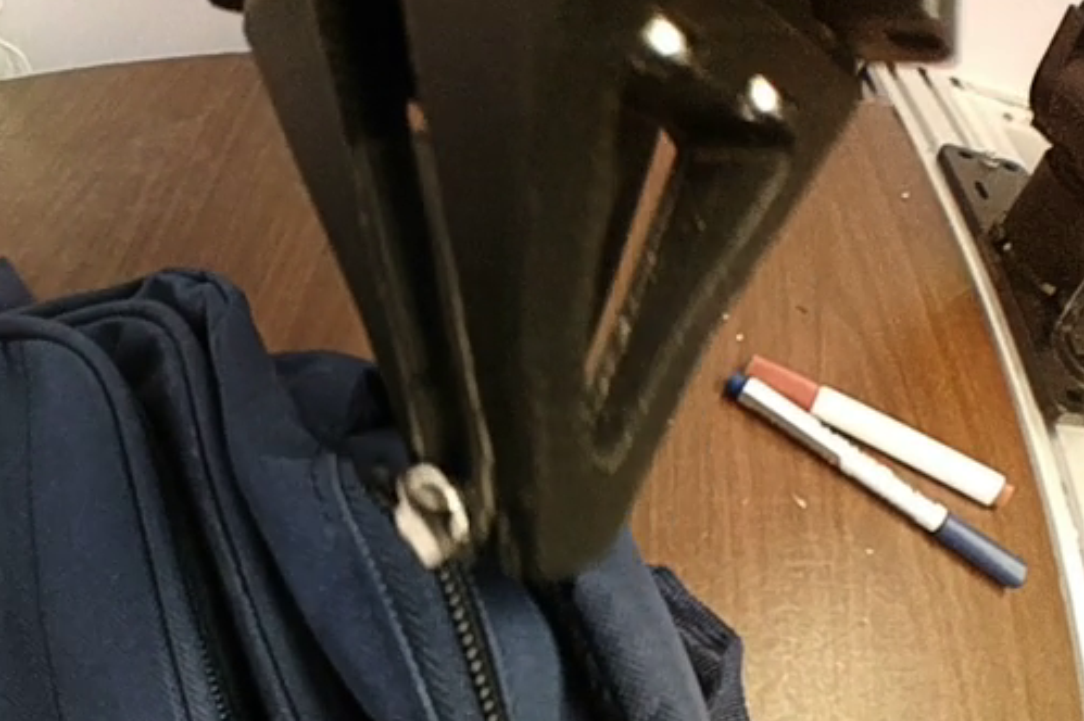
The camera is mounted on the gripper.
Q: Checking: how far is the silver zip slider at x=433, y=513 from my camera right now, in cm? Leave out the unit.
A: 8.7
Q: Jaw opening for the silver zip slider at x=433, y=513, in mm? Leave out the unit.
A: 11
